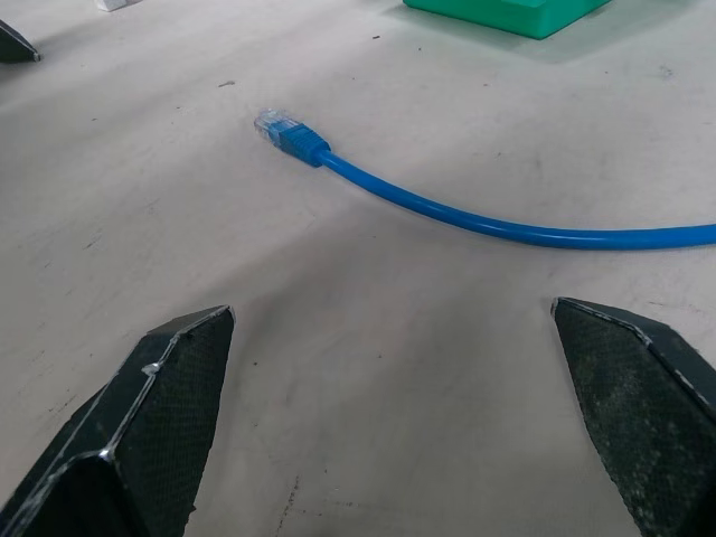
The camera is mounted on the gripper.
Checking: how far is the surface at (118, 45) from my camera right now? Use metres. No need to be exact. Depth: 0.29m.
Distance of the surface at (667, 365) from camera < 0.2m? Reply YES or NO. YES
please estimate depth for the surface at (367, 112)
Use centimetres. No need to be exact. Estimated at 18cm.
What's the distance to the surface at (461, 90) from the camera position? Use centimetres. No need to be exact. About 18cm from the camera.
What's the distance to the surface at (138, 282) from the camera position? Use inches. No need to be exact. Estimated at 5in.
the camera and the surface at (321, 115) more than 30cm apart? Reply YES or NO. NO
